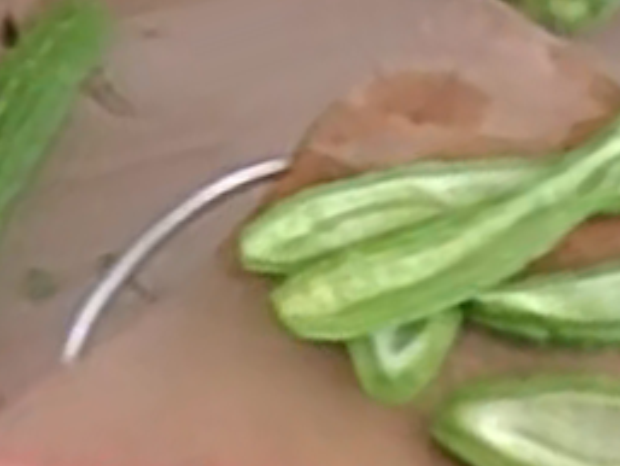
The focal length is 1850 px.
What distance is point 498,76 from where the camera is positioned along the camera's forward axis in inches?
24.69

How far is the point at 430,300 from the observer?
550mm

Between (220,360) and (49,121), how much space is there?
0.308m

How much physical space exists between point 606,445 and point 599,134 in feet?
0.362

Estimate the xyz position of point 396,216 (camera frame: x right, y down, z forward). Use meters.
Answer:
(0.026, -0.005, 0.563)

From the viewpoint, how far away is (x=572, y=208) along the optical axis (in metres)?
0.569

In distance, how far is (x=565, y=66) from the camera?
2.040 ft

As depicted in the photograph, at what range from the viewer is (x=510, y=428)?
0.544 m

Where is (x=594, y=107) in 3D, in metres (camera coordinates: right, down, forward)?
(0.095, -0.042, 0.615)

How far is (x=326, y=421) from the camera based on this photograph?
0.565 meters

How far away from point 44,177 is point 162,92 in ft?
0.233

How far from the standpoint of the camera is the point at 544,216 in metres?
0.566

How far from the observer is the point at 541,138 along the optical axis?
610mm

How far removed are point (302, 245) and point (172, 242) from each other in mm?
64

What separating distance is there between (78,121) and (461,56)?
31.2 cm

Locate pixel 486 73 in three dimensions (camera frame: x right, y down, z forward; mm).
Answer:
(60, -55, 630)

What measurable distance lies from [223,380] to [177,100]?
1.160 ft

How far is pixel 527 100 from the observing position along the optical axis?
0.619 meters
